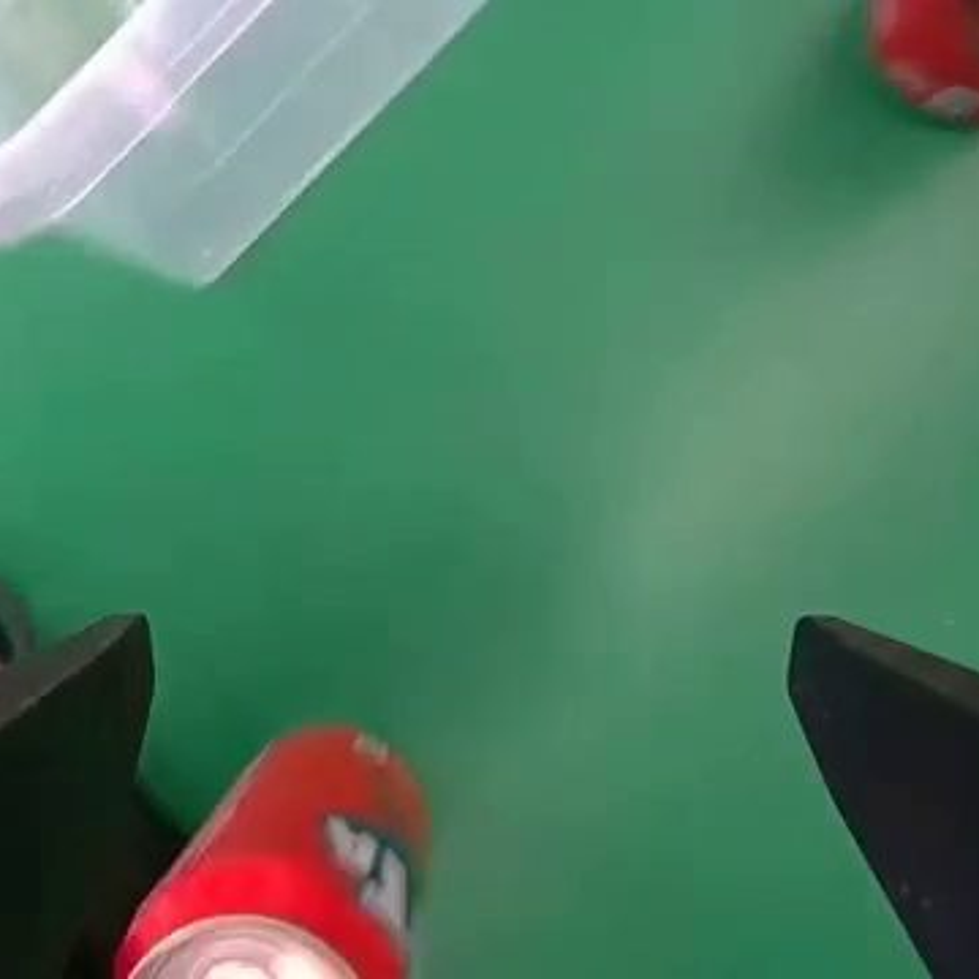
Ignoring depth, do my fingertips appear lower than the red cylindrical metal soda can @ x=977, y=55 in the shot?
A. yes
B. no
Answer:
A
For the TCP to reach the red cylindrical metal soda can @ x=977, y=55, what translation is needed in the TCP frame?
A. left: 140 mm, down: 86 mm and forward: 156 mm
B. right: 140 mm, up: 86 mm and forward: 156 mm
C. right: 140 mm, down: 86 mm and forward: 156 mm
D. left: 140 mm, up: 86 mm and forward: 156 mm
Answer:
B
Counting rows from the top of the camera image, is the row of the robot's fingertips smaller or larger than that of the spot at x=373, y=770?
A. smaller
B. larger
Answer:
A
